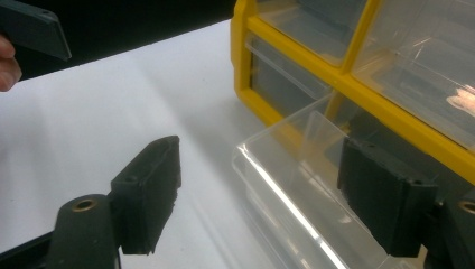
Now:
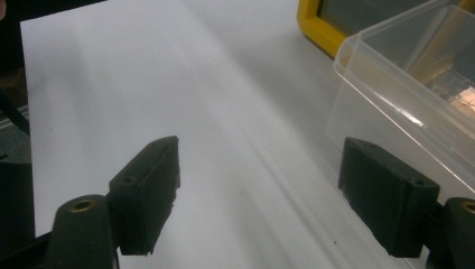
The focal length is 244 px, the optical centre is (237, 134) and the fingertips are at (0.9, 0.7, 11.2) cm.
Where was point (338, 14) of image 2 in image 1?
[267, 85]
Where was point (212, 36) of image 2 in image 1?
[164, 102]
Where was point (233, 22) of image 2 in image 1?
[183, 89]
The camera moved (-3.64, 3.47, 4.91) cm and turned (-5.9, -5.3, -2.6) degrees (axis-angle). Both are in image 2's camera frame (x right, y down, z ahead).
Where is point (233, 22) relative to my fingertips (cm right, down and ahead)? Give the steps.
Match in image 1: (183, 89)
Lens distortion: small
With the camera's turn undone = (183, 89) rotated by (5.9, 5.3, 2.6) degrees = (208, 61)
Shift in y = 61 − 22 = 39 px
Pixels from centre = 61 − 134 = -73 px
Depth = (focal length × move down − pixels from centre × move ahead) ÷ shift = (244 × 3.47 − (-73) × 4.91) ÷ 39 = (846.68 − (-358.43)) ÷ 39 = 1205.11 ÷ 39 = 30.9 cm
Right of the camera = (x − centre x) × depth ÷ focal length = (233 − 237) × 30.9 ÷ 244 = -0.5 cm
Down from the camera = (y − centre y) × depth ÷ focal length = (22 − 134) × 30.9 ÷ 244 = -14.2 cm
Offset = (right, down, depth) − fingertips = (-0.5, -14.2, 30.9) − (0.9, 0.7, 11.2) = (-1.4, -14.9, 19.7) cm
Between the fingers? no
